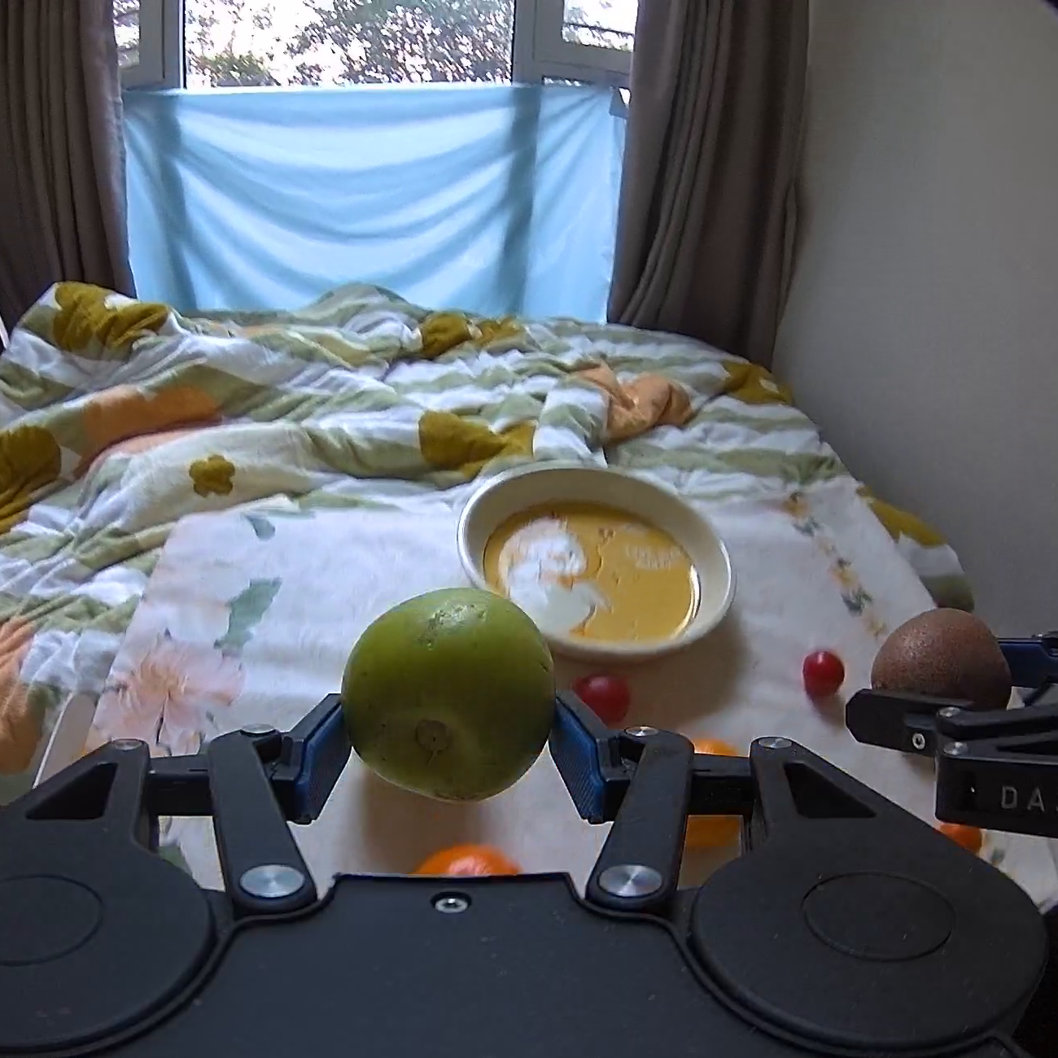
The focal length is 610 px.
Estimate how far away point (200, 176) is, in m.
1.208
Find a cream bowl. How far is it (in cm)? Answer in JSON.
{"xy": [553, 483], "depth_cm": 47.5}
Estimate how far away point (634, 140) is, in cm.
110.0
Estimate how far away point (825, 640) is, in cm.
38.5
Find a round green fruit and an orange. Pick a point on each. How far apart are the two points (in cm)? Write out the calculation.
Round green fruit: at (449, 684), depth ≈ 11.7 cm
Orange: at (462, 861), depth ≈ 23.9 cm
Offset in the image plane ≈ 10.3 cm
Depth offset = 23.9 - 11.7 = 12.2 cm
Distance = sqrt(offset in the image plane^2 + depth offset^2) = sqrt(10.3^2 + 12.2^2) = 16.0 cm
